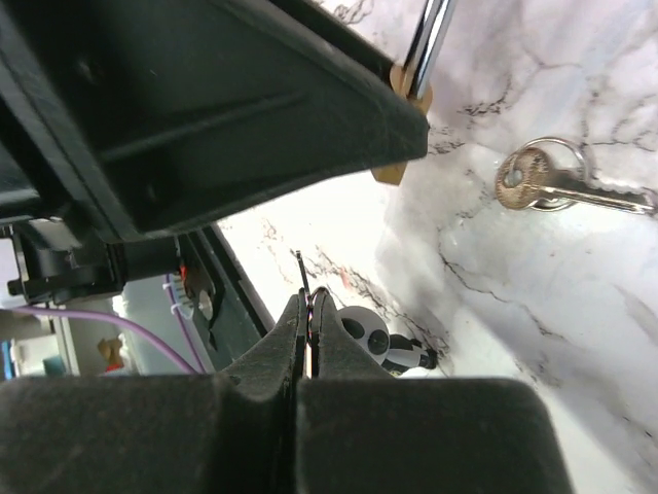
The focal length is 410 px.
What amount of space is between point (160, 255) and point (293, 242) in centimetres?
21.3

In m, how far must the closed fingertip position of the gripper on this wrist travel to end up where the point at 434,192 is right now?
0.064

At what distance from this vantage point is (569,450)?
13.5 cm

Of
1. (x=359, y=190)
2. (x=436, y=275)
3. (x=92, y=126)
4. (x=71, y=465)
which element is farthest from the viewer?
(x=359, y=190)

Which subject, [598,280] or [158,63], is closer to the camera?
[158,63]

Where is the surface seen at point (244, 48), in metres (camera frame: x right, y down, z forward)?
(-0.019, -0.044, 0.087)

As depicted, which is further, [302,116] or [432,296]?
[432,296]

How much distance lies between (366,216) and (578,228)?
0.096m

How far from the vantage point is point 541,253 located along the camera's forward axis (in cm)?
13.1

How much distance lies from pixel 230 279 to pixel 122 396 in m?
0.332

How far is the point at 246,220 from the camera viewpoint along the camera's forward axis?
1.009 ft

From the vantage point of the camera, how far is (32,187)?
8.7 cm

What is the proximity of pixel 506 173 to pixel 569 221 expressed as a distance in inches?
0.98

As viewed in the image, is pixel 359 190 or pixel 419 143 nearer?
pixel 419 143

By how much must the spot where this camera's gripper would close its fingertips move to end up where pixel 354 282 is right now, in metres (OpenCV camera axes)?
(0.018, -0.002, 0.065)

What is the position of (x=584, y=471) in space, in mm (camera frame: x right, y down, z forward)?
(84, 74, 133)

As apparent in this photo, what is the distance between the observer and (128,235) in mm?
99

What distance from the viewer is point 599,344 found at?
0.399ft

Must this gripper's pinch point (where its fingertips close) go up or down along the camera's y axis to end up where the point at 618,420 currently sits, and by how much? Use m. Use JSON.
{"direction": "down", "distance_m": 0.032}

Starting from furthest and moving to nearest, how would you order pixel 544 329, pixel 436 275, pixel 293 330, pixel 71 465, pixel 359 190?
pixel 359 190 > pixel 436 275 > pixel 544 329 > pixel 293 330 > pixel 71 465

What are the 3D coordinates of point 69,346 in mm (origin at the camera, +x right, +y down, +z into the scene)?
(-1313, 485, 1998)

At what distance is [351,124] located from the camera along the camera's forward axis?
0.333ft

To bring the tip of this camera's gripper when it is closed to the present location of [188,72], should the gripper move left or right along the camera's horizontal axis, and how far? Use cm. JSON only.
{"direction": "left", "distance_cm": 2.6}

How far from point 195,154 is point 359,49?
0.057 meters

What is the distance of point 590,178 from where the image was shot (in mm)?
115

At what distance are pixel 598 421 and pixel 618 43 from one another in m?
0.111

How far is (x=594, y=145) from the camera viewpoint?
11.3 centimetres
